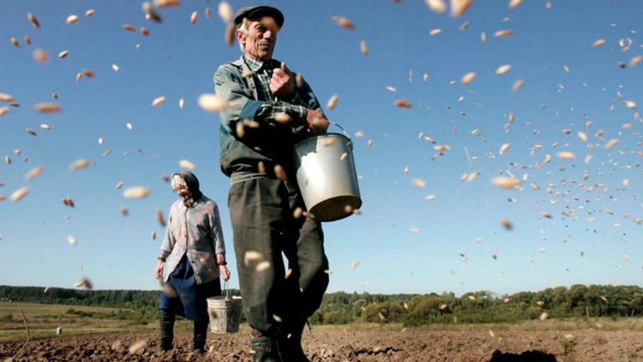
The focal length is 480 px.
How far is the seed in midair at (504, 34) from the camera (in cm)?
381.4
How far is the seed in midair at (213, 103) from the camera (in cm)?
288.1
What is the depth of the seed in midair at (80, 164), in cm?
346.3
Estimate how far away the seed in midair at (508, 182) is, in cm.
337.9
